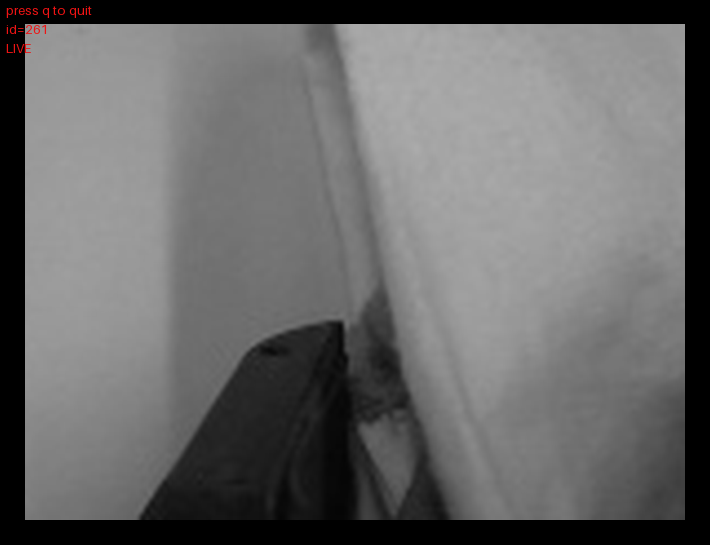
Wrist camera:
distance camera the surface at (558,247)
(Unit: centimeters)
9.4 cm
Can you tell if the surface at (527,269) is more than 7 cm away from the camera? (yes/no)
yes
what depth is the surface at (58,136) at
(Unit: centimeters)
11.5 cm
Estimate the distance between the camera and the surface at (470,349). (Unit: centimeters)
9.1 cm
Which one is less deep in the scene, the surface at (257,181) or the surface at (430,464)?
the surface at (430,464)
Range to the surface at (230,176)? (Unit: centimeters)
11.7 cm
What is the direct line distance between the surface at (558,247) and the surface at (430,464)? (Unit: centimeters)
2.5 cm
